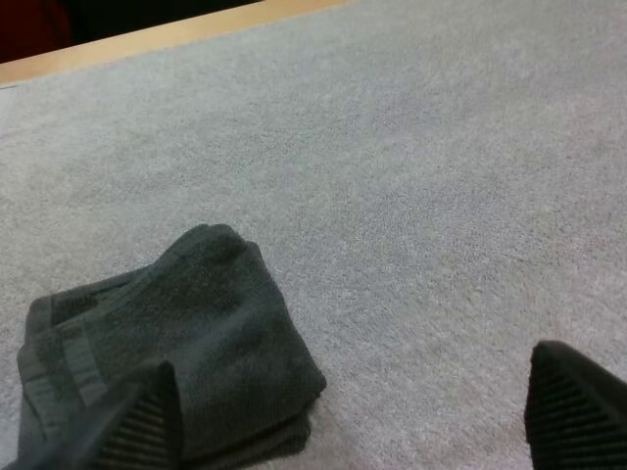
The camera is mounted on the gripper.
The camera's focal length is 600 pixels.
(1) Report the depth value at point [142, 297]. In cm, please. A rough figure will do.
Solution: 37 cm from the camera.
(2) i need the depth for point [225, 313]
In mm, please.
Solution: Looks like 349 mm.
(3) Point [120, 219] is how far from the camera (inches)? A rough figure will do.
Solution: Point [120, 219] sits about 18 in away.
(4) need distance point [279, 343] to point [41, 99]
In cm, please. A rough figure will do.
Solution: Roughly 42 cm.
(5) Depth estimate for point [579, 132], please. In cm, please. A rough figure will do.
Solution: It's 47 cm away.
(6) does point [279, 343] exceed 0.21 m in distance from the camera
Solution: Yep
